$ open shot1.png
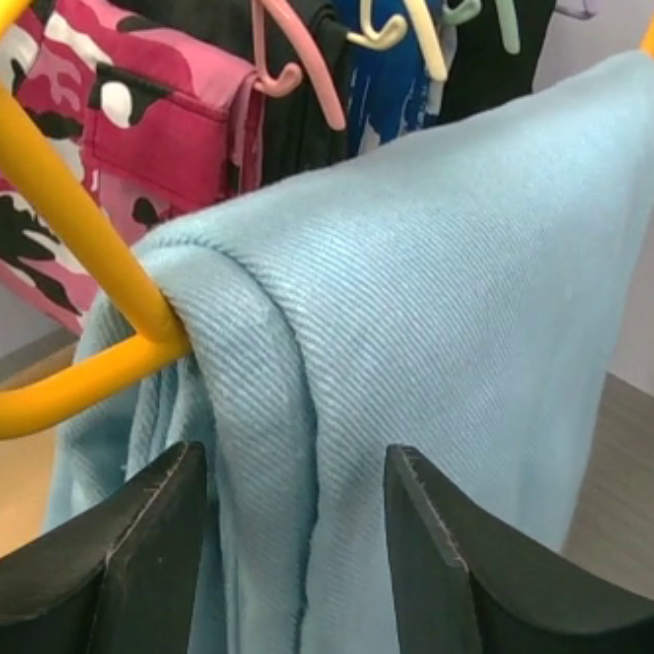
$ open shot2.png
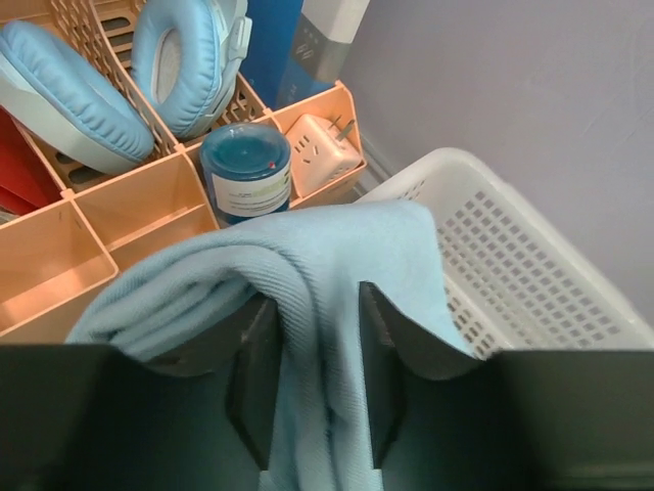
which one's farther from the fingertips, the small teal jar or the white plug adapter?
white plug adapter
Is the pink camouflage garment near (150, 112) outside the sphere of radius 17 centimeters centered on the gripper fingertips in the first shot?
Yes
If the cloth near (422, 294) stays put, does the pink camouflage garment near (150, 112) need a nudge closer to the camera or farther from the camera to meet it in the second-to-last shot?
closer
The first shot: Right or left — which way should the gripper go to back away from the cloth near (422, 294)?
left
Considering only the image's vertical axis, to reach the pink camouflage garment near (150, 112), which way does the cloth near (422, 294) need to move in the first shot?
up
